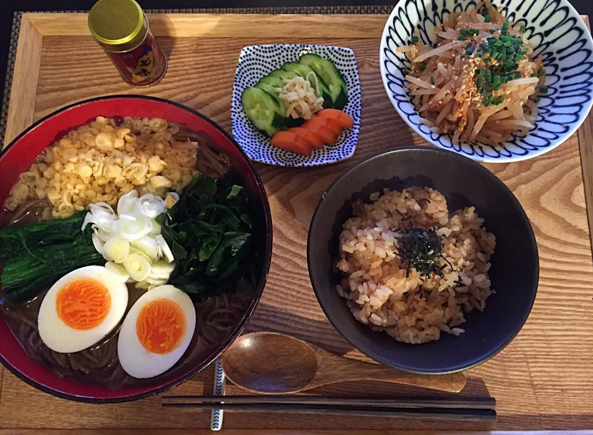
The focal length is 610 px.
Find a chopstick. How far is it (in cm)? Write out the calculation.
Pixel: (348, 405)
Endpoints: (162, 403), (494, 410)
Size in the image = √((494 − 162)² + (410 − 403)²) = 332 px
Actual size ≈ 20.1 cm
Depth = focal length × actual size / size in the image = 610 × 20.1 / 332 = 36.9 cm
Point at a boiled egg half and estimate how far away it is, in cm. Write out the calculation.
Pixel: (156, 332)
Endpoints: (131, 375), (180, 290)
Size in the image = √((180 − 131)² + (375 − 290)²) = 98 px
Actual size ≈ 6.1 cm
Depth = focal length × actual size / size in the image = 610 × 6.1 / 98 = 38.0 cm
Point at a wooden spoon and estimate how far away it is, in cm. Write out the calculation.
Pixel: (310, 367)
Endpoints: (221, 358), (464, 382)
Size in the image = √((464 − 221)² + (382 − 358)²) = 244 px
Actual size ≈ 15.2 cm
Depth = focal length × actual size / size in the image = 610 × 15.2 / 244 = 38.0 cm
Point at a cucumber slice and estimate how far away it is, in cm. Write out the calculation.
Pixel: (328, 78)
Endpoints: (309, 53), (347, 103)
Size in the image = √((347 − 309)² + (103 − 53)²) = 63 px
Actual size ≈ 4.5 cm
Depth = focal length × actual size / size in the image = 610 × 4.5 / 63 = 43.6 cm
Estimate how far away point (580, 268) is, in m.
0.41
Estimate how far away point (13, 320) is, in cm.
38.7
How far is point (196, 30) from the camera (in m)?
0.47
